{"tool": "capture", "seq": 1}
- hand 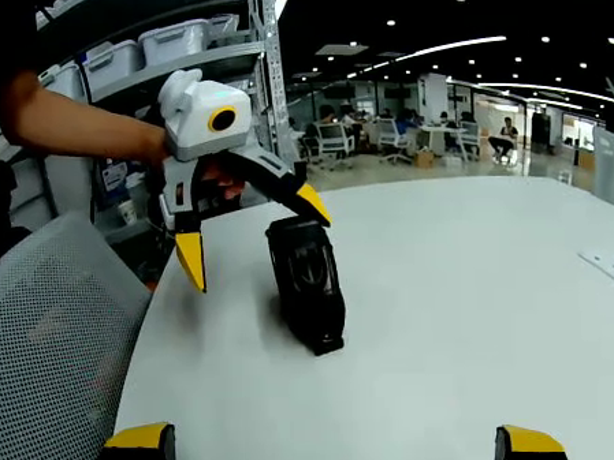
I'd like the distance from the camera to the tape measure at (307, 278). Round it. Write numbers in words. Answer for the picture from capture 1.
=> Eight inches
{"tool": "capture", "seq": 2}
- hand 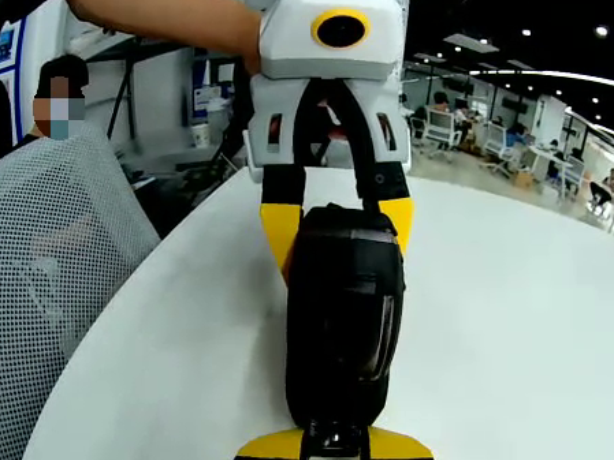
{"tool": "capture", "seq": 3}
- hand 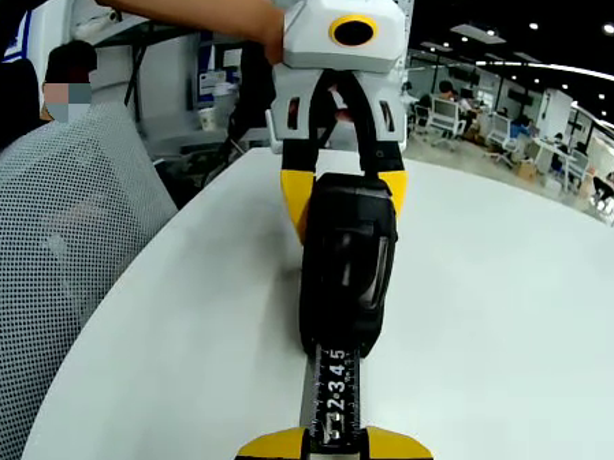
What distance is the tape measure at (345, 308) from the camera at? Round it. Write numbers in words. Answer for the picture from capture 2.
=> Four inches
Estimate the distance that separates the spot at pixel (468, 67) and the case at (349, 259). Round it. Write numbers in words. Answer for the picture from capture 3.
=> Two hundred thirty-seven inches
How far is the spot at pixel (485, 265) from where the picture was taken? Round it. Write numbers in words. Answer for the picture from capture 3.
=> Nine inches
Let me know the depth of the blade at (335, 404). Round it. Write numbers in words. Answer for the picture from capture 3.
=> Four inches
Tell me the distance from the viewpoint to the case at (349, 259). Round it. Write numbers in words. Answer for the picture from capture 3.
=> Five inches
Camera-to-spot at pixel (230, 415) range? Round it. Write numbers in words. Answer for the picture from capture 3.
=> Five inches
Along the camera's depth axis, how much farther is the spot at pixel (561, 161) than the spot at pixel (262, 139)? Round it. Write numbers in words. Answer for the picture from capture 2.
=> One hundred twenty-one inches
